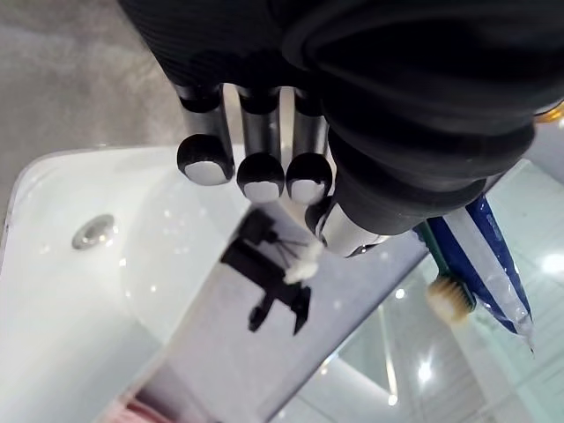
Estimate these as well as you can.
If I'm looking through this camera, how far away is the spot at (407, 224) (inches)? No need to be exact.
about 3in
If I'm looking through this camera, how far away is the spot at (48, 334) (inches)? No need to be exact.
about 12in
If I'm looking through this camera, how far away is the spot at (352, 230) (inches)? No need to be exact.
about 4in
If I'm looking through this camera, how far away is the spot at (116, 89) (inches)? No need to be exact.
about 8in
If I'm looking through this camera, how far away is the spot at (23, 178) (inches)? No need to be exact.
about 7in
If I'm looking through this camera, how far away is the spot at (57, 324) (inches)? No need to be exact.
about 13in
